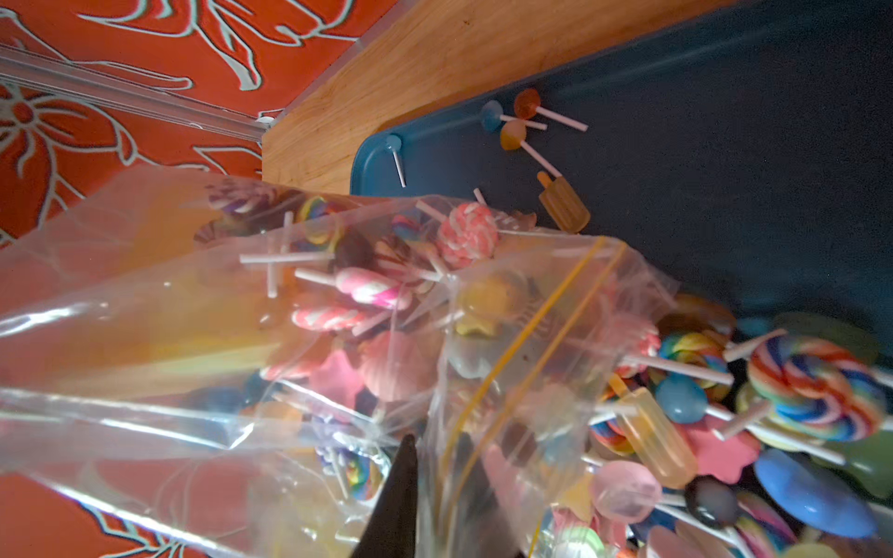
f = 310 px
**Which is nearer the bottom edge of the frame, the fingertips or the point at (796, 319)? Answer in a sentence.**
The fingertips are closer to the bottom edge than the point at (796, 319).

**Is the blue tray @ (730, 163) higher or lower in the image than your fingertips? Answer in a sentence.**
In the image, the blue tray @ (730, 163) appears higher than the fingertips.

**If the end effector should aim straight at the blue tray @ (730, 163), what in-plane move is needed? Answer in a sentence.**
The offset is 4.3 in to the right and 2.7 in up.

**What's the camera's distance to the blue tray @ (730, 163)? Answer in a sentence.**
I'd estimate 4.6 in.

